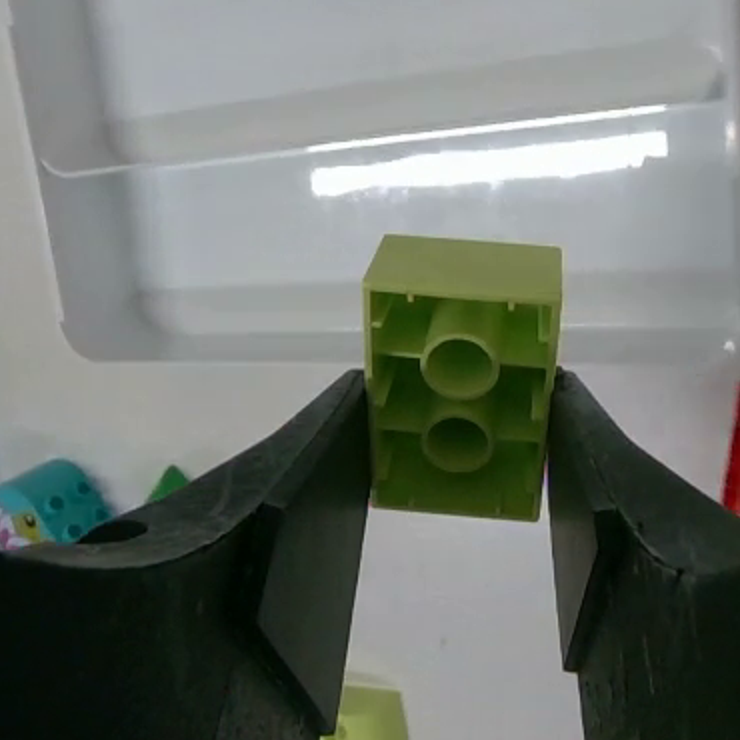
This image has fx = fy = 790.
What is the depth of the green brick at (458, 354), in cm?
13.9
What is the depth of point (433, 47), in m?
0.281
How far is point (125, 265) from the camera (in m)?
0.342
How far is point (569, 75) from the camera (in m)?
0.266
